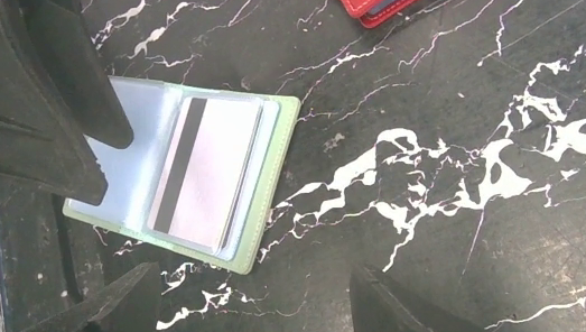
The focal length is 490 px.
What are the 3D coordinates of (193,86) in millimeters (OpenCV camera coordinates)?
(-65, -51, 316)

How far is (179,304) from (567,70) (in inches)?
9.21

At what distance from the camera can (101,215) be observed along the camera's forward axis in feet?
1.022

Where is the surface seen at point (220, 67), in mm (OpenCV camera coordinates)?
(-47, -62, 316)

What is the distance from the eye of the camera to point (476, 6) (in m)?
0.258

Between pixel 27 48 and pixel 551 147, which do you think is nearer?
pixel 27 48

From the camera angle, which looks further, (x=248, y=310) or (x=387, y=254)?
(x=248, y=310)

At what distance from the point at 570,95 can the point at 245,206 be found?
0.541 ft

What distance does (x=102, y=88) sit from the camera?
28.0 cm

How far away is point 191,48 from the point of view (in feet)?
1.085

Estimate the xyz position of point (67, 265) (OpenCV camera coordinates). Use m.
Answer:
(-0.160, 0.070, 0.330)

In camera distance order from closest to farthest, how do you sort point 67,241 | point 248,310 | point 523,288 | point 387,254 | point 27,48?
1. point 27,48
2. point 523,288
3. point 387,254
4. point 248,310
5. point 67,241

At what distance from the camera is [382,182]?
252 mm

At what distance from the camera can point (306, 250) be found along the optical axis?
0.258 m

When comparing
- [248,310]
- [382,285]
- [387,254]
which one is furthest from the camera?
[248,310]

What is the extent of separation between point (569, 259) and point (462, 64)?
0.105 m

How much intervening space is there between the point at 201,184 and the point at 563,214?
0.184 meters

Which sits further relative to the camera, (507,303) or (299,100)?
(299,100)

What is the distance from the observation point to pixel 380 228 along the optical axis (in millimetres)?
245

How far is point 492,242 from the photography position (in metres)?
0.223

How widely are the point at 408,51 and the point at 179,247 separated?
170mm

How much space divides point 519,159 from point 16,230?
34.7cm

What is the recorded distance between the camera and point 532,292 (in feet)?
0.693
